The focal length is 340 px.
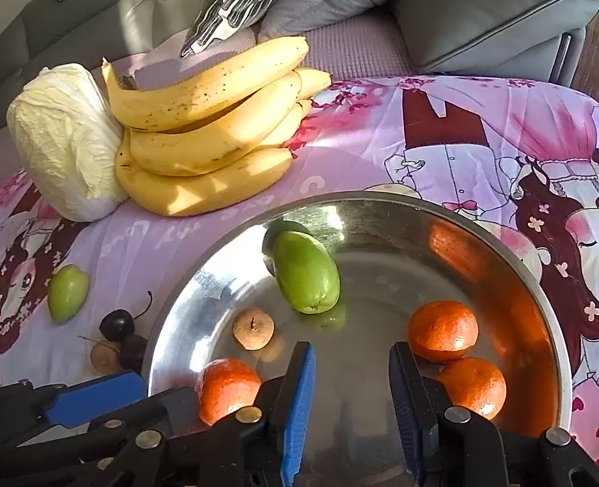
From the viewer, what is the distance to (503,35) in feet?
1.000

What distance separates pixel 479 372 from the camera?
0.444 feet

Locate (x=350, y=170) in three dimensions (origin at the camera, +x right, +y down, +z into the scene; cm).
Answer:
(4.2, -6.2, 27.7)

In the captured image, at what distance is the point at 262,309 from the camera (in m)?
0.216

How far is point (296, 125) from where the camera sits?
0.312m

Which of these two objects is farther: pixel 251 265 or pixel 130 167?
pixel 130 167

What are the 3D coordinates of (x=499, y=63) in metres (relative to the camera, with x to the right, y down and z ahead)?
(0.255, -0.249, 0.346)

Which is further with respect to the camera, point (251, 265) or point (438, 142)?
point (438, 142)

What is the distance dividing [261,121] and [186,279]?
13.8 centimetres

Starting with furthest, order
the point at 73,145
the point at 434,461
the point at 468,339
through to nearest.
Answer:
1. the point at 73,145
2. the point at 468,339
3. the point at 434,461

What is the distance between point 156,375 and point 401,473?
14.8 centimetres

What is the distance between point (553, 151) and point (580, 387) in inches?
8.64

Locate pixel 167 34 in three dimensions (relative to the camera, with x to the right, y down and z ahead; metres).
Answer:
(-0.444, -0.662, 0.863)

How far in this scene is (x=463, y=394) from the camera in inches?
5.16

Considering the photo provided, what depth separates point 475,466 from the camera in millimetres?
51

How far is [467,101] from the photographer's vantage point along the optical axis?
0.311 m

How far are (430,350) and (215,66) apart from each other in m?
0.257

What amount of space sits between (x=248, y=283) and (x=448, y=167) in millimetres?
185

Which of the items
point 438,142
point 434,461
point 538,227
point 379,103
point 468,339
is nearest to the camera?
point 434,461

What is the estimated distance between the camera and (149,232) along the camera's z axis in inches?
11.36

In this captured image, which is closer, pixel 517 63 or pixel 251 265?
pixel 251 265

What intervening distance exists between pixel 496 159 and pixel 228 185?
0.233 metres

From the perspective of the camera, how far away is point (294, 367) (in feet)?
0.339
